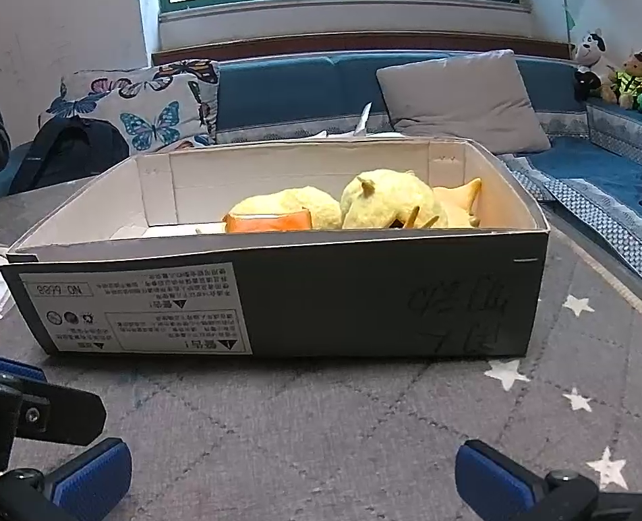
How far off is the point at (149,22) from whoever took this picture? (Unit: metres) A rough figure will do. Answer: 1.99 m
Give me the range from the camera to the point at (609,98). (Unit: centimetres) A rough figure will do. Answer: 190 cm
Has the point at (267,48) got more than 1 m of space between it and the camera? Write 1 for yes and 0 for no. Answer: 1
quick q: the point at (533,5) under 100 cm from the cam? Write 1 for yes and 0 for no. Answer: 0
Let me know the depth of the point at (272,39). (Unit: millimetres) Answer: 2154 mm
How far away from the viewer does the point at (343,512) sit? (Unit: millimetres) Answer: 172 mm
